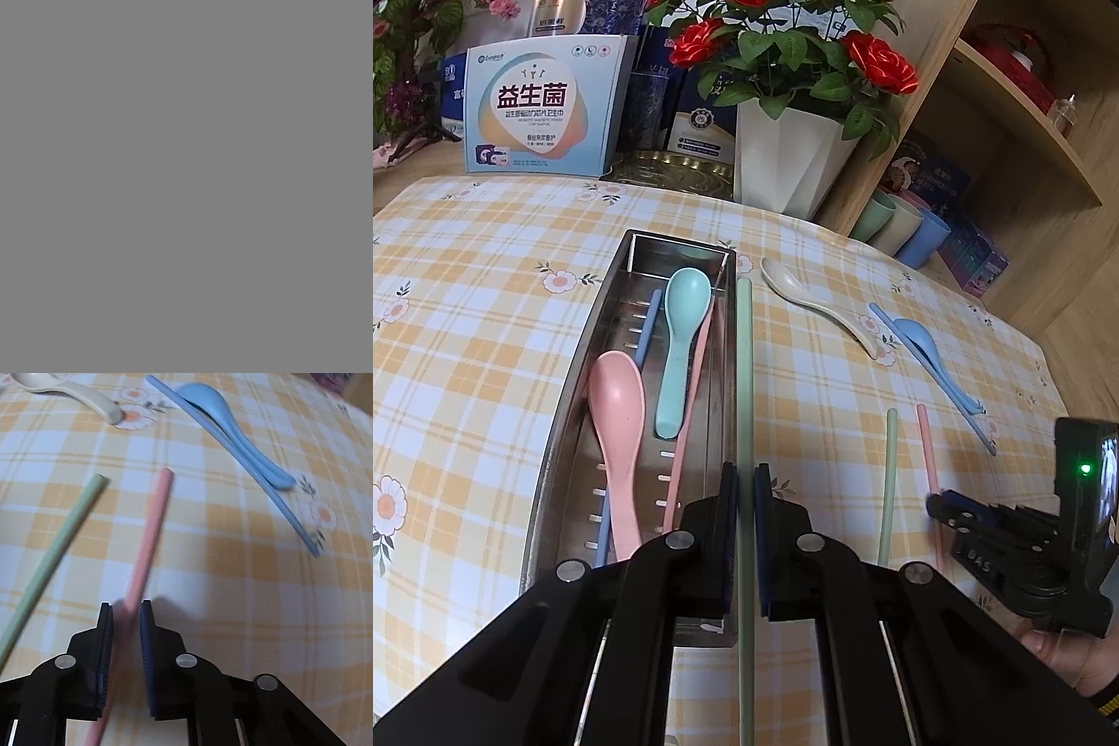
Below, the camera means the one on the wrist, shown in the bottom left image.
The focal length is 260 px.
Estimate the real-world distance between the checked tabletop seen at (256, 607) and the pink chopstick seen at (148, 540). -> ~7.3 cm
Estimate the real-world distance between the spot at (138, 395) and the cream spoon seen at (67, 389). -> ~6.7 cm
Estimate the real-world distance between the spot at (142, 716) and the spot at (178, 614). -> ~5.6 cm
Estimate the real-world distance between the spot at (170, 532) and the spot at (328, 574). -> ~11.8 cm
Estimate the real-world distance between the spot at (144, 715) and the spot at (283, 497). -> ~17.1 cm
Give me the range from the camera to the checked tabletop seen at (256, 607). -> 14.6 cm.
